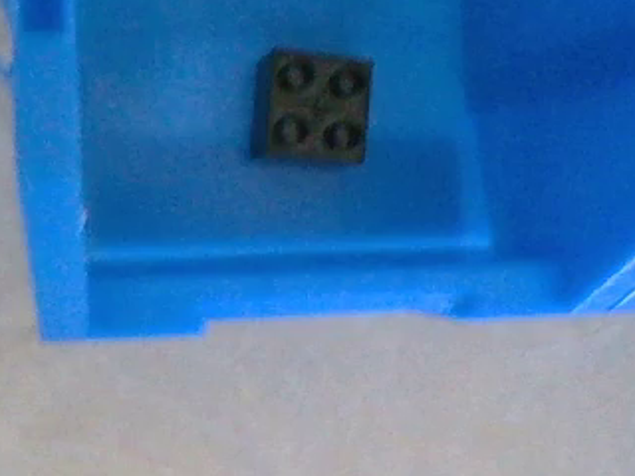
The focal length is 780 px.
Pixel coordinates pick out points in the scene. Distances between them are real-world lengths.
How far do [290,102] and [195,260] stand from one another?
0.184ft

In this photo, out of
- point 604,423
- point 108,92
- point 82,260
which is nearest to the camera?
point 82,260

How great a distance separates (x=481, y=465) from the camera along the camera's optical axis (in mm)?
279

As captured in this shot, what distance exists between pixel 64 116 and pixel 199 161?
115 millimetres

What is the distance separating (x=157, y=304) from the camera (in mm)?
188

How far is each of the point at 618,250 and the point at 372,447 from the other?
0.11 metres

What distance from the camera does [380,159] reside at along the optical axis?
261 mm

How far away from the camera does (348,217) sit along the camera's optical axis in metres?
0.26

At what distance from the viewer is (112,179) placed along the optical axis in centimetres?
23.4

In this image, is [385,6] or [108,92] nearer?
[108,92]

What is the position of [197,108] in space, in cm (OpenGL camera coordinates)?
(-3.8, 4.1, -24.2)

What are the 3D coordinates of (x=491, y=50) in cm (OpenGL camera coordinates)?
(5.4, 5.9, -25.4)

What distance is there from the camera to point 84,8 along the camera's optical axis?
0.23 metres

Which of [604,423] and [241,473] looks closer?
[241,473]

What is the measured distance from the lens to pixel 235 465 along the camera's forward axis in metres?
0.25

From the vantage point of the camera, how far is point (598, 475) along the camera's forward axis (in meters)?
0.29

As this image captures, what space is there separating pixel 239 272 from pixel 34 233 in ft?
0.22

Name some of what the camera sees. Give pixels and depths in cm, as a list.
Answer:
- blue tray [254, 290]: 19.6 cm
